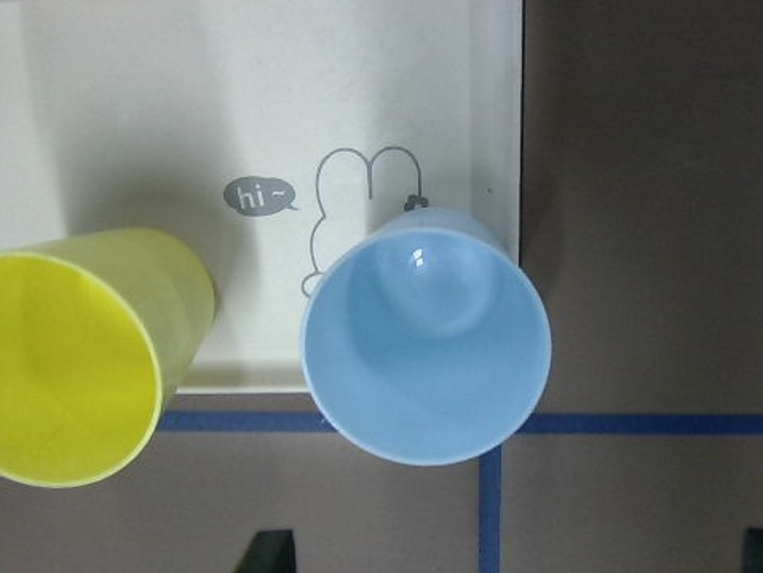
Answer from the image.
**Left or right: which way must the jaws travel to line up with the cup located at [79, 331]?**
left

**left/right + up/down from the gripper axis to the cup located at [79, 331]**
left: 6.3 in and up: 0.9 in

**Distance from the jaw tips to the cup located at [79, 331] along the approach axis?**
roughly 4.8 in

